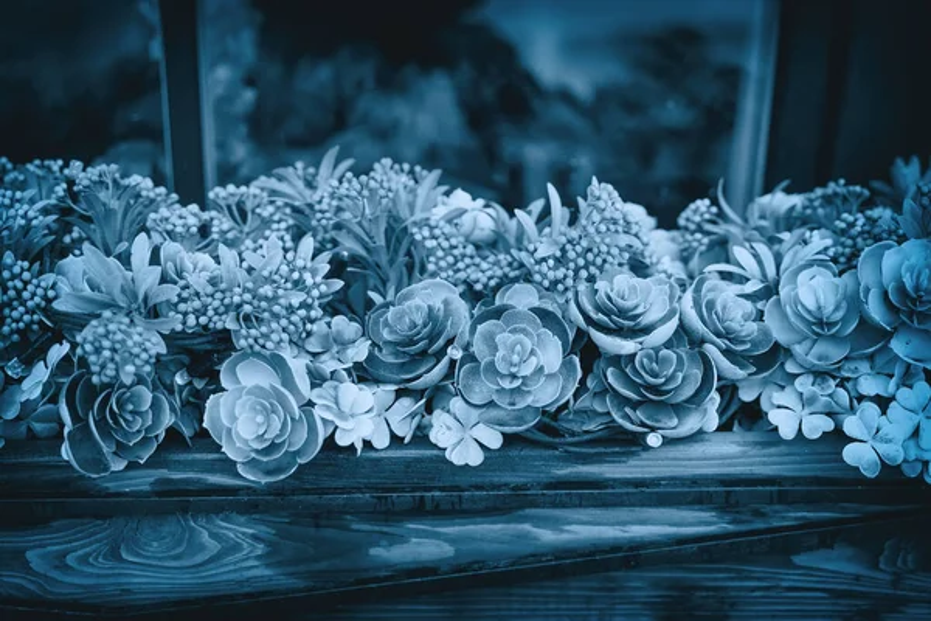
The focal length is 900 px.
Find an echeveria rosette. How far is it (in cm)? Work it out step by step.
Position in the image: (517, 362)
Edge pixels: (506, 432), (529, 286)
Size in the image = √((529 - 506)² + (432 - 286)²) = 148 px
Physical size ≈ 10.4 cm
Depth = focal length × physical size / size in the image = 900 × 10.4 / 148 = 63.2 cm
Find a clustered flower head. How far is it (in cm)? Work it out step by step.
Position in the image: (259, 297)
Edge pixels: (174, 308), (342, 284)
Size in the image = √((342 - 174)² + (308 - 284)²) = 170 px
Physical size ≈ 11.9 cm
Depth = focal length × physical size / size in the image = 900 × 11.9 / 170 = 63.0 cm
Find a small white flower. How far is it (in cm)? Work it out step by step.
Position in the image: (463, 433)
Edge pixels: (433, 413), (494, 449)
Size in the image = √((494 - 433)² + (449 - 413)²) = 71 px
Physical size ≈ 5.1 cm
Depth = focal length × physical size / size in the image = 900 × 5.1 / 71 = 64.6 cm
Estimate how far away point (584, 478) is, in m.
0.660
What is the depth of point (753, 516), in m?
0.671
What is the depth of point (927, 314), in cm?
65.4
